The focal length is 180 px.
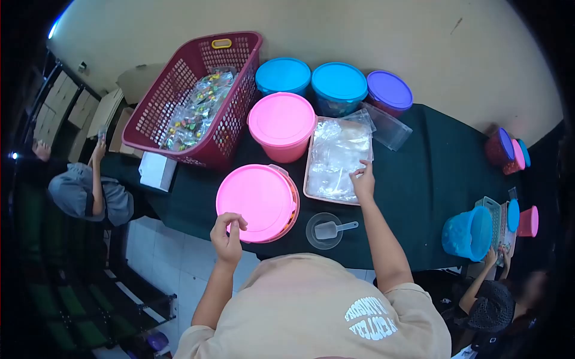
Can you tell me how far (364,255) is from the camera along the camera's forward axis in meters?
0.528

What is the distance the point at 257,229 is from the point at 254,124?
32.2cm

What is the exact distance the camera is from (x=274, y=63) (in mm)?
615

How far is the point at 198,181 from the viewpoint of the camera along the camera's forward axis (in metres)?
0.701

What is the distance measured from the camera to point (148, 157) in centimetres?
75.9

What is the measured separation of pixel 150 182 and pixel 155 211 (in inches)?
5.76

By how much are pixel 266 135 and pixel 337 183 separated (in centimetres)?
29.3

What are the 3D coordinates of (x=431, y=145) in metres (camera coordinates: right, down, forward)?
(0.647, -0.167, 0.651)

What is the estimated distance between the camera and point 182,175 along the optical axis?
722 mm

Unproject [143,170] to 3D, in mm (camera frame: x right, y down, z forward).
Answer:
(-811, -64, 771)

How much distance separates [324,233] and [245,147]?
453mm

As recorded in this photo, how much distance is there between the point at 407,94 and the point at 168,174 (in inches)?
42.85

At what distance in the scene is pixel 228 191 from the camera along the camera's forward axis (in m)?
0.476

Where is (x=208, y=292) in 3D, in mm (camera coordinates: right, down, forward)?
(-183, 247, 327)

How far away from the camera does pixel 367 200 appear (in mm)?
487

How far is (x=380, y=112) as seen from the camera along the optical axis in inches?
24.44

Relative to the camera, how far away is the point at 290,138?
0.544 metres
